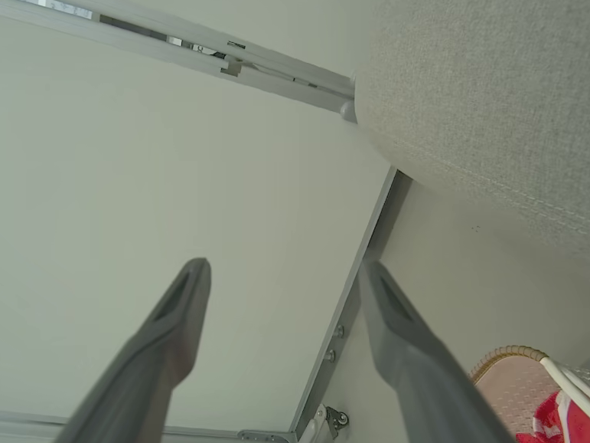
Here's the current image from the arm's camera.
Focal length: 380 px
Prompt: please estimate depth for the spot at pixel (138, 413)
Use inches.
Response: 2.6 inches

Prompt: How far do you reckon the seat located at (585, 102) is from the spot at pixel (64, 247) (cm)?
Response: 91.1 centimetres

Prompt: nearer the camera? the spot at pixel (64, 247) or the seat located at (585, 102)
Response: The seat located at (585, 102)

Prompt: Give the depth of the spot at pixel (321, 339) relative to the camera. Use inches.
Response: 40.8 inches

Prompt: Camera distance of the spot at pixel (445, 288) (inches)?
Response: 29.5 inches

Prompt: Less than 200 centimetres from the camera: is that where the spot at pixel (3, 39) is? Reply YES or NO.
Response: YES

